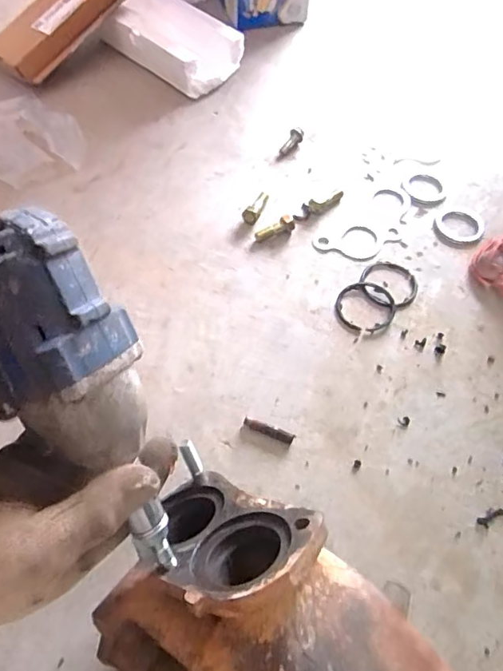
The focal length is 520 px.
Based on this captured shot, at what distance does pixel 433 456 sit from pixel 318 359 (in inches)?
5.38

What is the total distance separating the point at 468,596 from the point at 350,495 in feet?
0.37

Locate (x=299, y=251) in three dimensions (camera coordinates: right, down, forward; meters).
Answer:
(0.055, -0.096, 0.590)

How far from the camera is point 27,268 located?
231 mm

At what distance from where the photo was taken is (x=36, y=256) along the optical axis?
0.763 ft

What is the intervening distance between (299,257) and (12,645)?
1.436 ft

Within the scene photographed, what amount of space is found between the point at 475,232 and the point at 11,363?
21.20 inches

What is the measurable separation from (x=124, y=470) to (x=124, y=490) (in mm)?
11

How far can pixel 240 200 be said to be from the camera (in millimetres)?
624

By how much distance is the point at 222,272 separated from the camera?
56.8 centimetres

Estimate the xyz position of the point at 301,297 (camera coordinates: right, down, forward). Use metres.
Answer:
(0.053, -0.040, 0.552)

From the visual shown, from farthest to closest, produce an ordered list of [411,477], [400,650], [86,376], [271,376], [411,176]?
1. [411,176]
2. [271,376]
3. [411,477]
4. [400,650]
5. [86,376]

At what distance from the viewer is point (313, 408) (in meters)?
0.48

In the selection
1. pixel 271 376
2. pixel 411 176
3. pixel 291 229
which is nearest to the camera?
pixel 271 376

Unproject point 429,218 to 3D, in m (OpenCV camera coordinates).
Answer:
(0.213, -0.140, 0.623)

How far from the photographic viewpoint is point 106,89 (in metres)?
0.76

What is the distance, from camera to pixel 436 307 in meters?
0.55

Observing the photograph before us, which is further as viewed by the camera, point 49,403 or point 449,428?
point 449,428

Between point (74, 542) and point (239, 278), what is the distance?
368 millimetres

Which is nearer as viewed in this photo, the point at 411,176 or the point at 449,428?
the point at 449,428

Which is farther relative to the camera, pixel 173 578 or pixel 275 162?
pixel 275 162

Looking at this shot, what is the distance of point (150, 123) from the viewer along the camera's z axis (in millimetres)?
708

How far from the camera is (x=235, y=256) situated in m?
0.58
